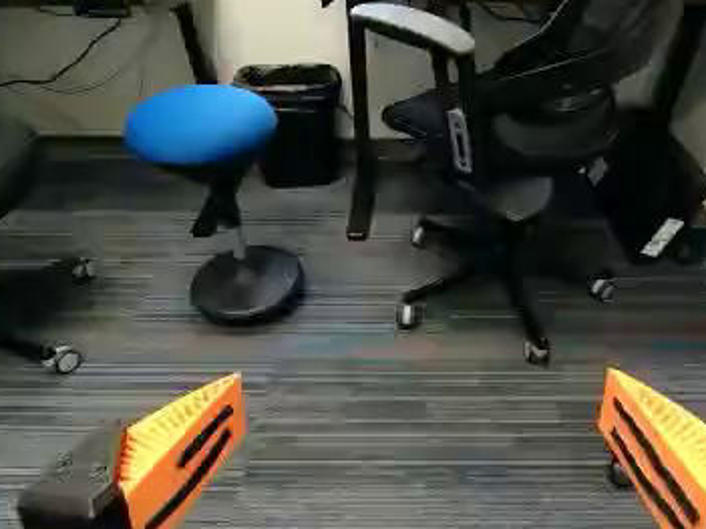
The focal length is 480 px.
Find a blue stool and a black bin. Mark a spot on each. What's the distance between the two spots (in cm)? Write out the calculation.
Blue stool: pixel (200, 131), depth ~ 100.5 cm
Black bin: pixel (302, 155), depth ~ 185.9 cm
Offset in the image plane ~ 16.9 cm
Depth offset = 185.9 - 100.5 = 85.4 cm
Total distance = sqrt(offset in the image plane**2 + depth offset**2) = sqrt(16.9**2 + 85.4**2) = 87.1 cm
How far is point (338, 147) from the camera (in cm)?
203.6
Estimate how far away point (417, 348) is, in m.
1.312
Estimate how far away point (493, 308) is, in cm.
143.4
